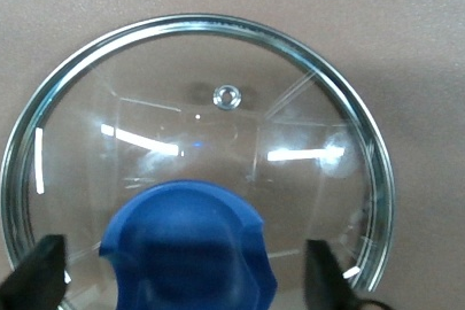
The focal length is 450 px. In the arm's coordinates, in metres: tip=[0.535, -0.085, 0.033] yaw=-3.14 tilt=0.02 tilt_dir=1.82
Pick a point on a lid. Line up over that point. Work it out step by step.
Lid: pixel (216, 103)
Spot straight below the gripper: (185, 268)
Error right in the picture ≈ 0.013 m
Error up in the picture ≈ 0.057 m
Picture right, in the arm's axes = (cos(yaw), sin(yaw)) = (cos(-3.14), sin(-3.14)) = (-1.000, -0.002)
Picture up, in the arm's axes = (-sin(yaw), cos(yaw)) = (0.002, -1.000)
Move = error right × picture right + error up × picture up = 0.013 × (-1.000, -0.002) + 0.057 × (0.002, -1.000) = (-0.013, -0.057) m
Target = tip + move = (0.535, -0.085) + (-0.013, -0.057) = (0.522, -0.142) m
Distance to move = √((-0.013)² + (-0.057)²) = 0.058 m
Lined up before moving (within 0.02 m)? 0.058 ≥ 0.02, so no
